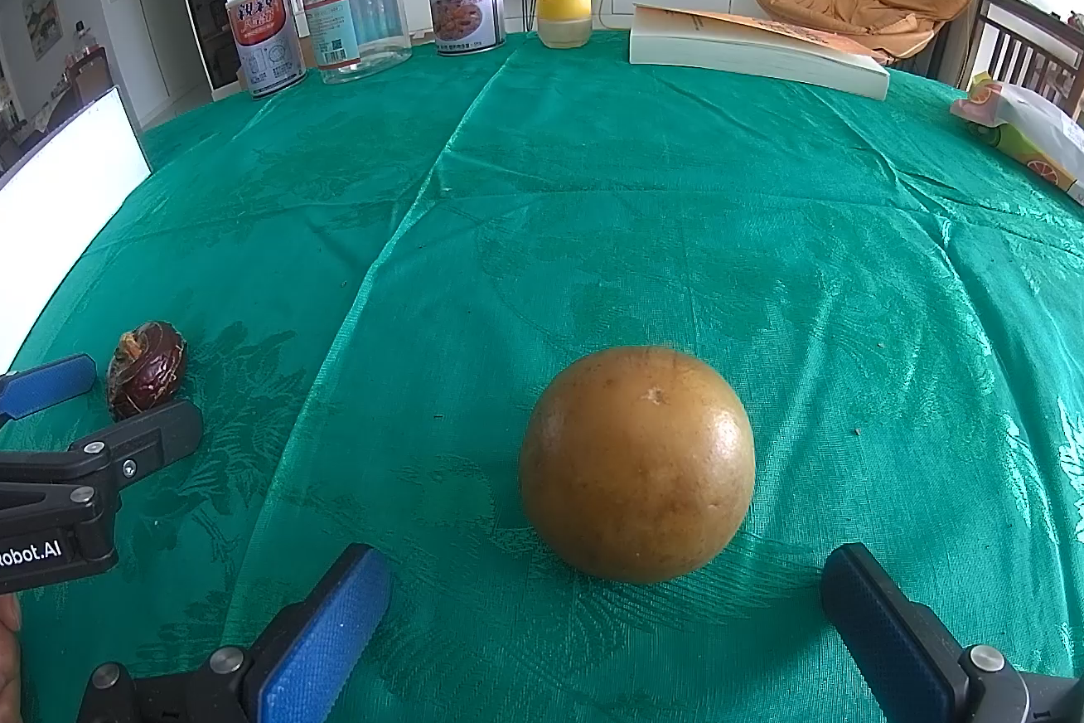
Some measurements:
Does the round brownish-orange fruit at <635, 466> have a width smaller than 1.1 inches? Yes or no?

No.

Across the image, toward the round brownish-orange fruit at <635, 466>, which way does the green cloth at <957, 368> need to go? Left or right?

Left.

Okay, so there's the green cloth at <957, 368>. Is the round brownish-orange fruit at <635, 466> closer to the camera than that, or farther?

Closer.

